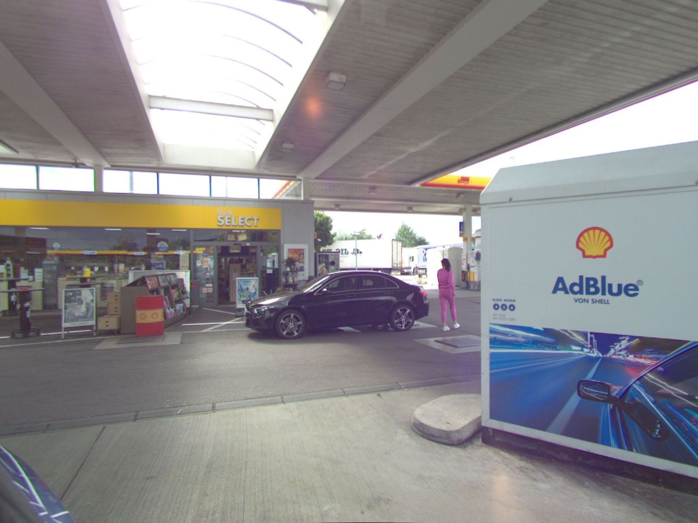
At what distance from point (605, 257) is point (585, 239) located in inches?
7.5

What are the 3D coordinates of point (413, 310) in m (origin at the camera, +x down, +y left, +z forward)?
(1.16, -1.58, 10.55)

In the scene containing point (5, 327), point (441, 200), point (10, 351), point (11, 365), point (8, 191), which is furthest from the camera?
point (441, 200)

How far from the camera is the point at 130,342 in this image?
926cm

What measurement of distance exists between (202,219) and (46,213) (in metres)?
4.73

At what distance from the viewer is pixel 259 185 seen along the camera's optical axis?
1738cm

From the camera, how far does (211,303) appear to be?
16.3 meters

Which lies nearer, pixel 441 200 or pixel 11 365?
pixel 11 365

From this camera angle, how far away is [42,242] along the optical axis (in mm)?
20059

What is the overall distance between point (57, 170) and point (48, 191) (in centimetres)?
94

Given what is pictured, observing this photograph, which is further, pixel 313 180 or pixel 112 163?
pixel 313 180

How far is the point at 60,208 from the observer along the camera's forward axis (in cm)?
1476

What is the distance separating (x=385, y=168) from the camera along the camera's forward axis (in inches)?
642

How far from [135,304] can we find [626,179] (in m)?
9.96

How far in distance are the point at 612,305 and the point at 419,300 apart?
778 centimetres

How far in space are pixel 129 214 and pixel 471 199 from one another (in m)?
17.0

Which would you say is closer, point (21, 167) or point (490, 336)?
point (490, 336)

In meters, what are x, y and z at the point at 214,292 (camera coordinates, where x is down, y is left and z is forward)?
(1.11, 4.91, 16.26)

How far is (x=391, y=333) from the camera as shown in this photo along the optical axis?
33.3 ft

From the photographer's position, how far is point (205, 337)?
10050 mm

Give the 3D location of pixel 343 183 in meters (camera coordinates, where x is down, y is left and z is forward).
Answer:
(-3.21, 0.21, 18.32)

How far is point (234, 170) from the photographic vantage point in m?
16.6

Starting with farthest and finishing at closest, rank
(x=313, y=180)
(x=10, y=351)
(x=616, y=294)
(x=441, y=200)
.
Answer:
(x=441, y=200) > (x=313, y=180) > (x=10, y=351) > (x=616, y=294)
